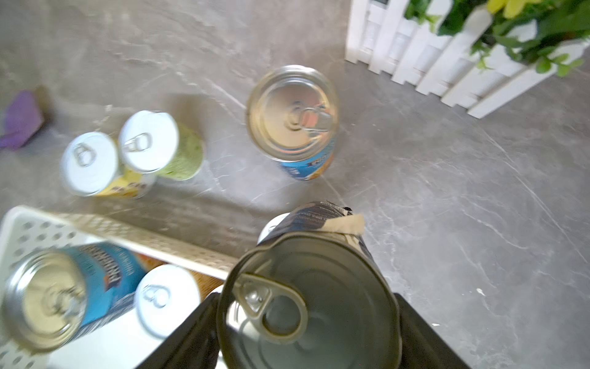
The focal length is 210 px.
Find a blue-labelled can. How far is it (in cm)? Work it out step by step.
Location: (292, 114)
Edge pixels: (266, 154), (330, 82)
Size in pixels = √((330 − 266)² + (154 − 82)²) = 96 px
Real size ≈ 8.4 cm
Distance = focal length × real size / size in pixels = 210 × 8.4 / 96 = 18.4 cm
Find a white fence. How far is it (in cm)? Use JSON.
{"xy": [425, 59], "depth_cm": 24.8}
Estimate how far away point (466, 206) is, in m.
0.272
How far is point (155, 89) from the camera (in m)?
0.334
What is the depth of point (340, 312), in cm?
8.2
